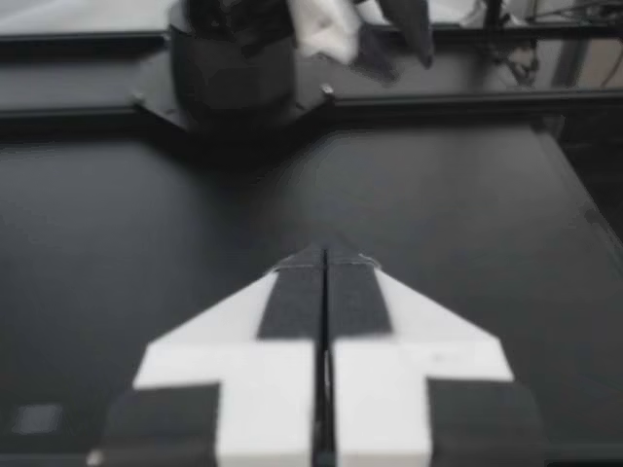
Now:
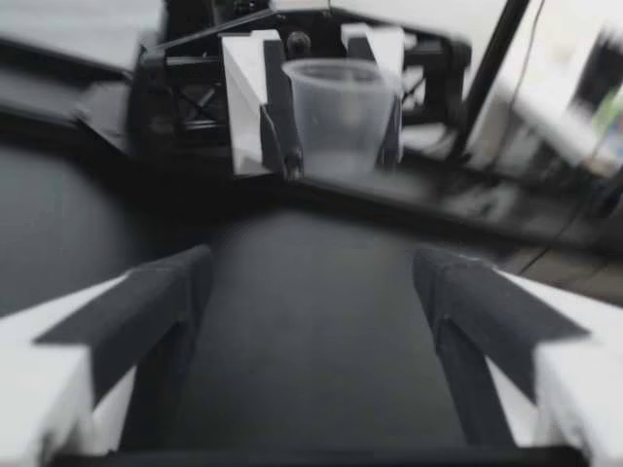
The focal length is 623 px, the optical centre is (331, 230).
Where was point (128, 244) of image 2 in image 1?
[208, 211]
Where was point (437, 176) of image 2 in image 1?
[477, 46]
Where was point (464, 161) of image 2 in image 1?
[505, 20]
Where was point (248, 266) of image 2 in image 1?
[311, 204]
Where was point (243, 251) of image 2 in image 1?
[305, 190]
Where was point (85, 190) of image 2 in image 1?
[160, 167]
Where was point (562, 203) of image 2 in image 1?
[612, 40]
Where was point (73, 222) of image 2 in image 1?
[159, 202]
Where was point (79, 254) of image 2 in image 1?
[172, 232]
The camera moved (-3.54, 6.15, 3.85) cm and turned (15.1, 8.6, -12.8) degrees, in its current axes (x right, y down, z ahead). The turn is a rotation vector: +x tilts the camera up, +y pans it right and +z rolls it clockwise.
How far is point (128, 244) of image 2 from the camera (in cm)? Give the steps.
In image 1: (208, 211)
Lens distortion: small
Without the rotation = (208, 211) rotated by (-15.1, -8.6, 12.8) degrees = (92, 339)
Parallax in y = 339 - 244 = 95 px
Pixels from centre = 339 - 230 = 109 px
Depth = (focal length * move down - pixels from centre * move ahead) / parallax = (623 * 6.15 - 109 * 3.85) / 95 = (3831.45 - 419.65) / 95 = 3411.8 / 95 = 35.9 cm
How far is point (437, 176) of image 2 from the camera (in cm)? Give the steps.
In image 1: (477, 46)
Lens distortion: small
Without the rotation = (477, 46) rotated by (-15.1, -8.6, 12.8) degrees = (395, 241)
Parallax in y = 241 - 176 = 65 px
Pixels from centre = 241 - 230 = 11 px
Depth = (focal length * move down - pixels from centre * move ahead) / parallax = (623 * 6.15 - 11 * 3.85) / 65 = (3831.45 - 42.35) / 65 = 3789.1 / 65 = 58.3 cm
